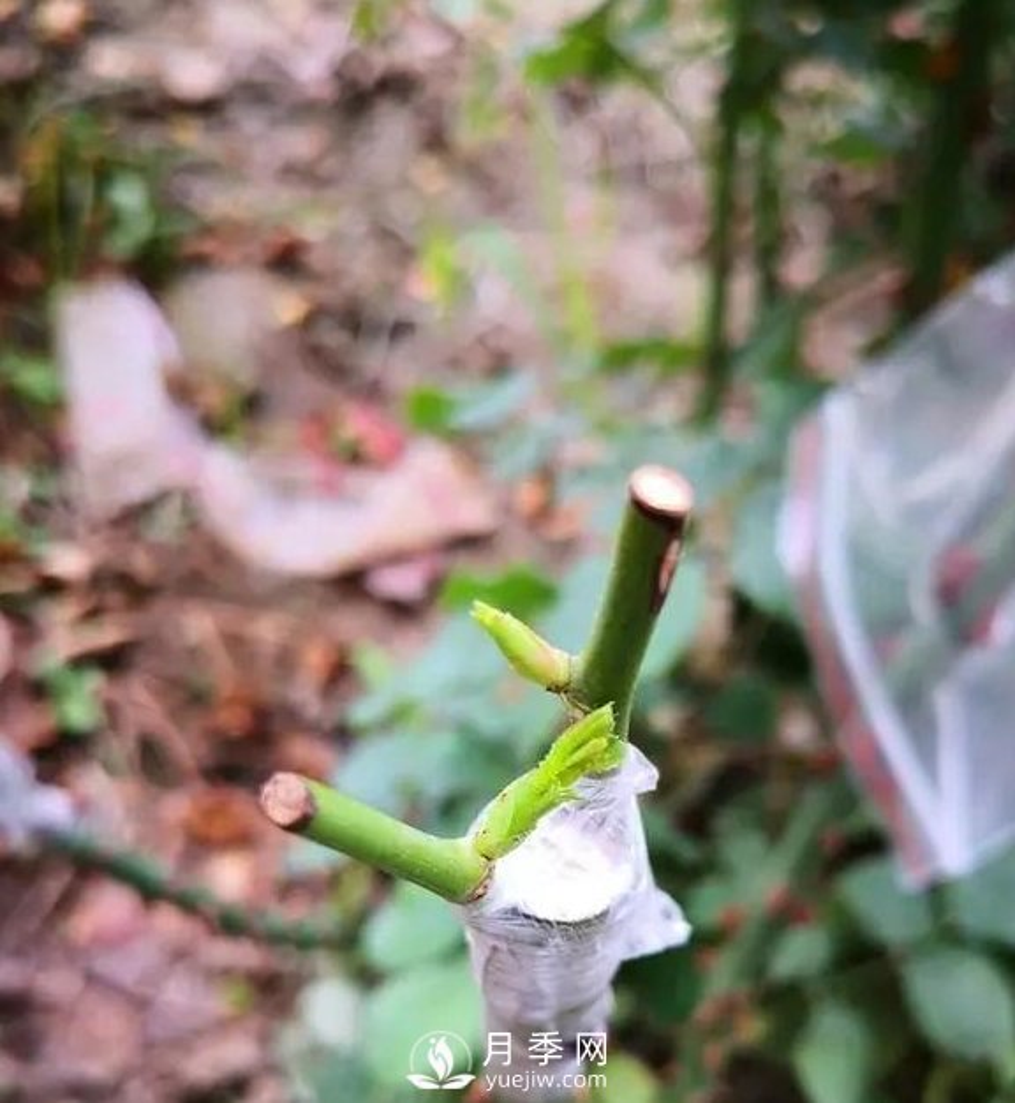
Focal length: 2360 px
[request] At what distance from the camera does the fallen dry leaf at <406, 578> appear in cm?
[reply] About 89.1 cm.
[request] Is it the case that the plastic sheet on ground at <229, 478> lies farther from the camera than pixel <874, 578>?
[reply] Yes.
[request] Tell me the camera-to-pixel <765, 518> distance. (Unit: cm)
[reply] About 64.2 cm.
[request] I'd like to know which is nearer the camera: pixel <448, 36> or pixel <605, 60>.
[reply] Pixel <605, 60>.
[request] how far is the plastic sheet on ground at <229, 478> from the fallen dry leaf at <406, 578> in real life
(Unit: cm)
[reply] About 8.1 cm.
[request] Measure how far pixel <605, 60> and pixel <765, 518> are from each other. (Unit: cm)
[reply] About 13.7 cm.
